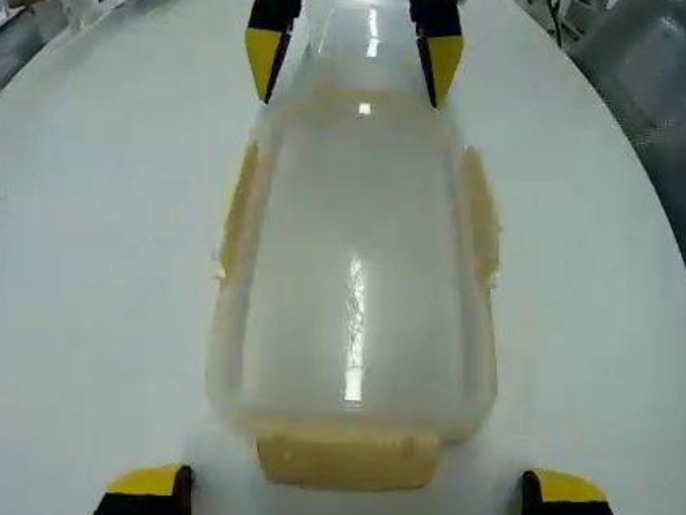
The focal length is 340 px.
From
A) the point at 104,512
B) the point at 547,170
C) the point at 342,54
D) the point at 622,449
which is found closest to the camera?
the point at 104,512

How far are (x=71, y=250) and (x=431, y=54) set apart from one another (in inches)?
9.51

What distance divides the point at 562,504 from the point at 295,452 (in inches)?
3.46

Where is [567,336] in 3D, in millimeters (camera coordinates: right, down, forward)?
(101, 32, 128)

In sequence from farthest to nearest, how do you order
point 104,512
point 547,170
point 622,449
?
point 547,170 → point 622,449 → point 104,512

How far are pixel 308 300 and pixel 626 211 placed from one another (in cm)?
20.2

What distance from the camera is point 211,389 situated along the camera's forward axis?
0.125 metres

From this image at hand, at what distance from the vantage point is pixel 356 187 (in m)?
0.168

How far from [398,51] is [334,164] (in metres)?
0.147

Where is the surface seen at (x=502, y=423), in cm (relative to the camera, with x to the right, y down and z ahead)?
(6.3, 6.3, 11.2)

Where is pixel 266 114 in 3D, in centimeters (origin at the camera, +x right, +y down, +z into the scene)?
(-5.0, -9.4, 20.5)

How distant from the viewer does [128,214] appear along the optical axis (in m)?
0.176

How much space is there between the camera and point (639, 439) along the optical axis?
0.099 metres

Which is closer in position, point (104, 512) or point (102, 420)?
point (104, 512)

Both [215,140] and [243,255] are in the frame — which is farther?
[215,140]

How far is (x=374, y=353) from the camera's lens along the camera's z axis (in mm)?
129

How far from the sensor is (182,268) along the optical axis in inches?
6.07

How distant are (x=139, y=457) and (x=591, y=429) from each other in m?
0.201

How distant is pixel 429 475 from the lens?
9.9 centimetres

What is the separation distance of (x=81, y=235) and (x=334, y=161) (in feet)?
0.542

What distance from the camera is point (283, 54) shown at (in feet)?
0.558

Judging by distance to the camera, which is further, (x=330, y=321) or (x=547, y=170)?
(x=547, y=170)

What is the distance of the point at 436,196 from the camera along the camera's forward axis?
0.165 meters
